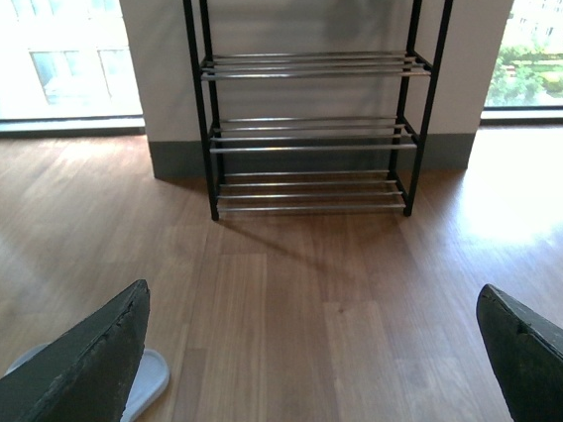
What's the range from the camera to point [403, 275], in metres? Approximately 0.823 metres.
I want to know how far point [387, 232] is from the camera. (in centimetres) Approximately 95.2 centimetres.
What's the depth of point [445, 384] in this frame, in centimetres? Approximately 61.9 centimetres.
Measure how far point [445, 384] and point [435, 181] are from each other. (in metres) Approximately 0.691 metres.
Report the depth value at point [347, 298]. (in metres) Approximately 0.770 metres.
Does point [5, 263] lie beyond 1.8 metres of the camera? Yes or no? No.
